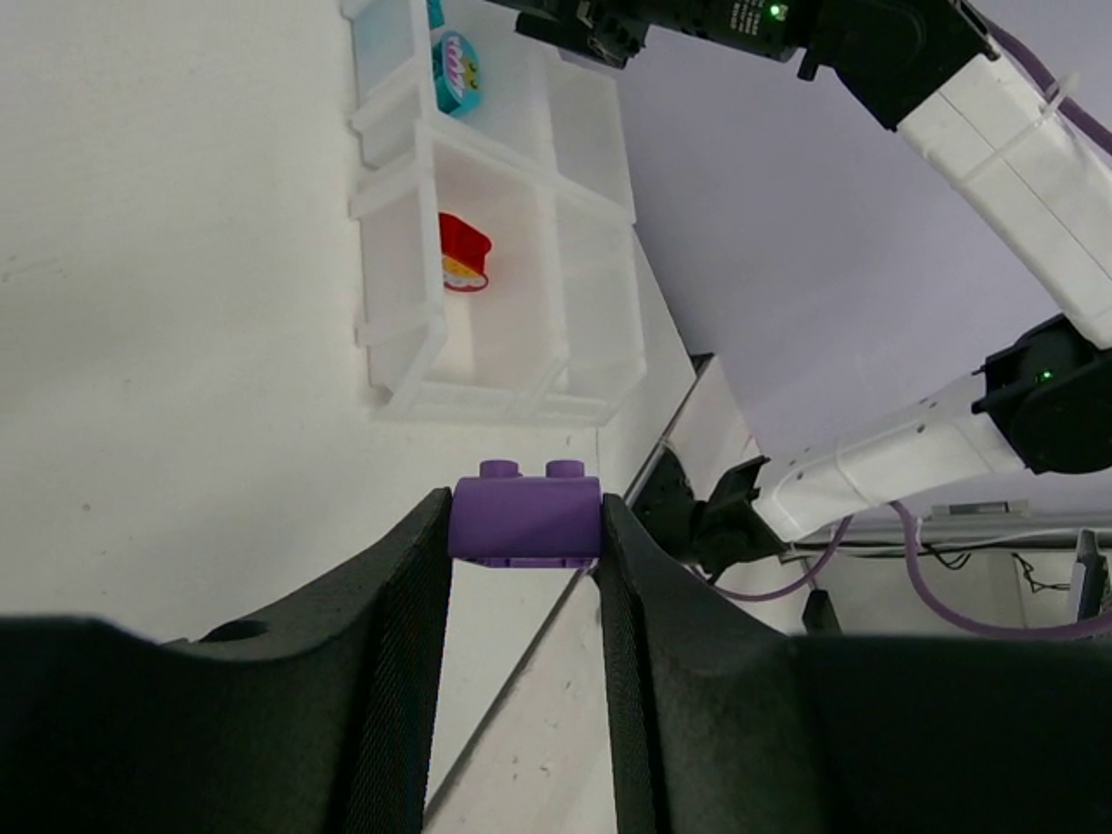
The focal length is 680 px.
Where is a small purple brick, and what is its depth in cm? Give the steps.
Pixel: (511, 520)
Edges: (524, 476), (524, 567)
Apparent size = 567 - 476 = 91 px
True size ~ 1.8 cm
Distance from the camera = focal length * true size / apparent size = 680 * 1.8 / 91 = 13.5 cm
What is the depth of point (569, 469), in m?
0.153
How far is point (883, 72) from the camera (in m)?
0.357
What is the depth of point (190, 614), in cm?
34.7
